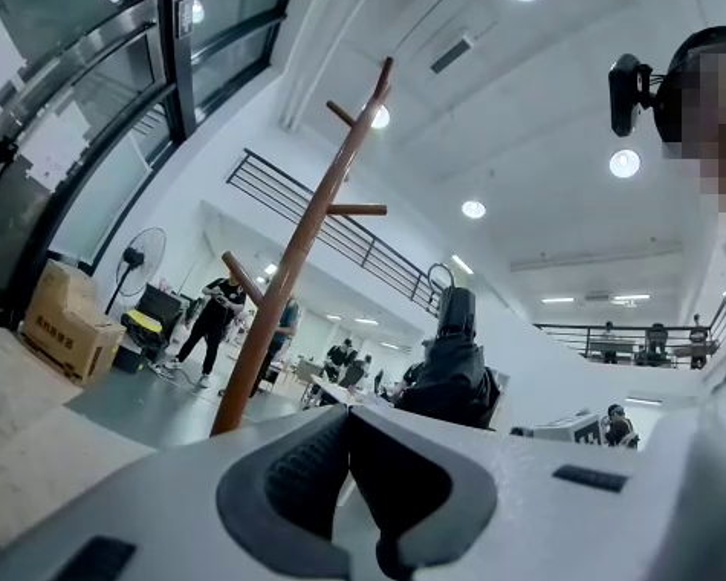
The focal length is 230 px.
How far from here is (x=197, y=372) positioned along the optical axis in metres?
2.598

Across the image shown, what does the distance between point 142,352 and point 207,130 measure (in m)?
2.632

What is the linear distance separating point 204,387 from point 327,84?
5.258 metres

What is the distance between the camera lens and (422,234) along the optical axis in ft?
18.785

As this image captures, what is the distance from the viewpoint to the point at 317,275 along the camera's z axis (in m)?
4.428

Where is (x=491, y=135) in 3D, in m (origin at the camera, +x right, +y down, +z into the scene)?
(2.515, -2.974, 3.717)

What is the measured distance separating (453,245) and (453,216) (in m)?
0.822

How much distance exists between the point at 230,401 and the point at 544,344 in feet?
16.272

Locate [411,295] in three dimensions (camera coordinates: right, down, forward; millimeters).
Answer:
(1126, 121, 5271)

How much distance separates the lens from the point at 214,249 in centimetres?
544.9

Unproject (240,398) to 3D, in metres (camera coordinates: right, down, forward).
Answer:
(-0.149, 0.134, 0.245)

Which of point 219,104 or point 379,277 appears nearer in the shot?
point 219,104

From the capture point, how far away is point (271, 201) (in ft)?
12.378

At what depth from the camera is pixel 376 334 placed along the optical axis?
614.7cm

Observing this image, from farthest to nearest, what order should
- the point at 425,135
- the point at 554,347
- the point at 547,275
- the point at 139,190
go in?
the point at 547,275 → the point at 425,135 → the point at 554,347 → the point at 139,190

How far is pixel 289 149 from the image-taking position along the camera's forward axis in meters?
3.964

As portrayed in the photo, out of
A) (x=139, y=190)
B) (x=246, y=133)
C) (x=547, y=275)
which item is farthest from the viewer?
(x=547, y=275)

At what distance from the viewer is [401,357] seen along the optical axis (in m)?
5.787

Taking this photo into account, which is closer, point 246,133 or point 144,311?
point 144,311

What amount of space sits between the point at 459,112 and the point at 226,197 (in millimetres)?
4423

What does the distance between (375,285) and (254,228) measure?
2480mm

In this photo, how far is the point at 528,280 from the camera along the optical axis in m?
7.071
